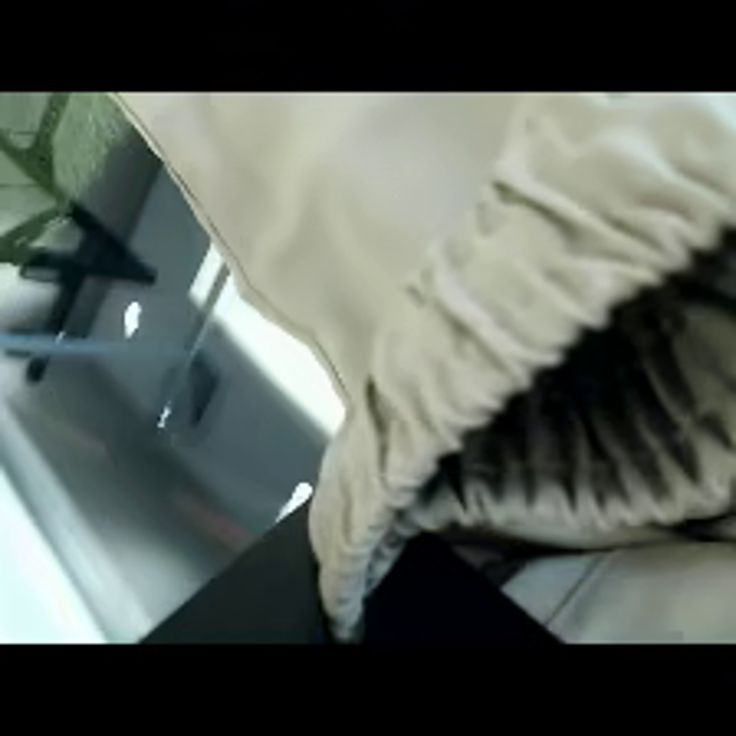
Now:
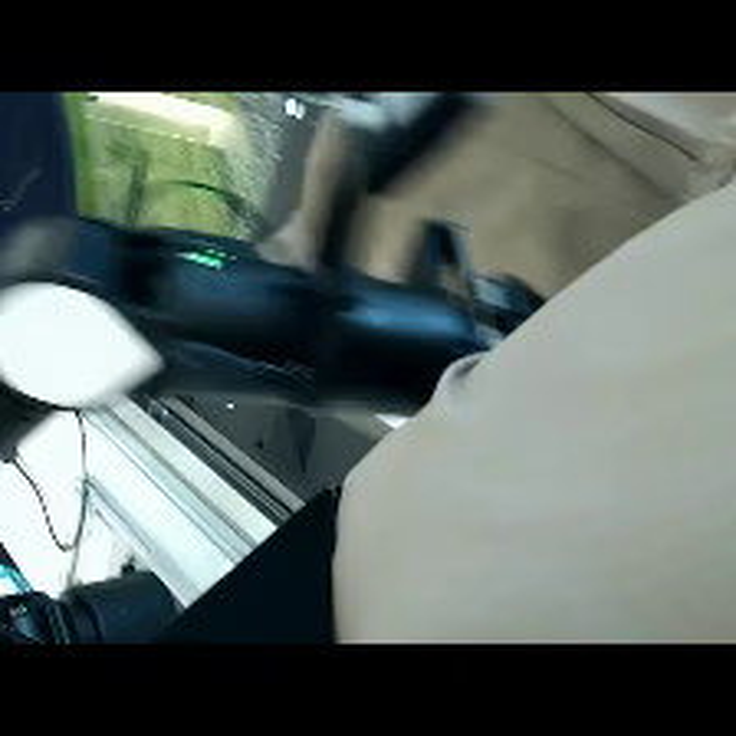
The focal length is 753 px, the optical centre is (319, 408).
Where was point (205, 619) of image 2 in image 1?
on the gripper
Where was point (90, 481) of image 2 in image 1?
out of view
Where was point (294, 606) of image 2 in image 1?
on the gripper
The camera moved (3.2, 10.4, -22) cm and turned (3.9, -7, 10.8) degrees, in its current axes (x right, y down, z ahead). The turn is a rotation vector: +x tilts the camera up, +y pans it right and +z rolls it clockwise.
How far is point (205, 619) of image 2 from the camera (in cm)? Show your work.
Match in image 1: it moves with the camera, so can't triangulate
Depth by eye ≈ 10.6 cm
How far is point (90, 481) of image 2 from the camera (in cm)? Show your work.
Match in image 1: out of view, so can't triangulate
Depth by eye ≈ 79.9 cm
